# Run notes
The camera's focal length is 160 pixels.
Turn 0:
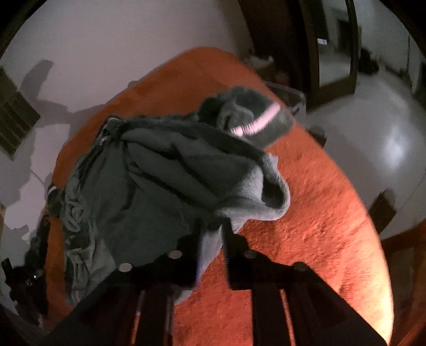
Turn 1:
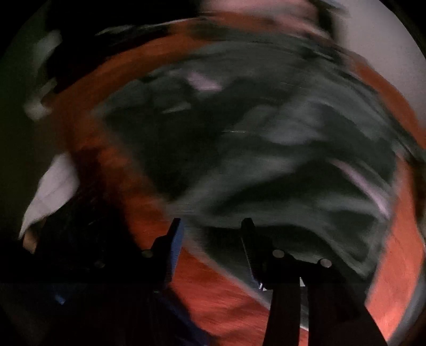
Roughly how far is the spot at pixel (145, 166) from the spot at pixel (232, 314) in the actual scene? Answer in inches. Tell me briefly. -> I'd say 7.4 inches.
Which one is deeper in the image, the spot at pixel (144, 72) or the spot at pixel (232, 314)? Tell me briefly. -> It's the spot at pixel (144, 72).
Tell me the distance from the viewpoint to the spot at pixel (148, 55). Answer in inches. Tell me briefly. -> It's roughly 13.3 inches from the lens.
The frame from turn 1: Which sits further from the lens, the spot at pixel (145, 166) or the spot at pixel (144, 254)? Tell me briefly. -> The spot at pixel (145, 166) is further away.
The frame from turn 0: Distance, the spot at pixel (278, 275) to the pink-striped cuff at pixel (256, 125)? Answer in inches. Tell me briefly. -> Close to 9.1 inches.
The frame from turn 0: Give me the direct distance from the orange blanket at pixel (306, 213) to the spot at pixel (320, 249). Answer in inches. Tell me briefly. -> It's about 2.1 inches.
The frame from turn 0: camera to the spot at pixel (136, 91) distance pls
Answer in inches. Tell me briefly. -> Approximately 25.6 inches.
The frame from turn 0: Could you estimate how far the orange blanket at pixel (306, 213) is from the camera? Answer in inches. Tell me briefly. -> Maybe 7.3 inches.
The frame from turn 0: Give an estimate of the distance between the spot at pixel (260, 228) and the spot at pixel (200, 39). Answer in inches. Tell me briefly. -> 50.5 inches or so.
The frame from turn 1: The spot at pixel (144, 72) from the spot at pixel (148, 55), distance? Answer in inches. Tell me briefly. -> It's about 4.8 inches.
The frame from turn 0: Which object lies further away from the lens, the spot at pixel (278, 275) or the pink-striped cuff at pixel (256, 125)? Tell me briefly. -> the pink-striped cuff at pixel (256, 125)
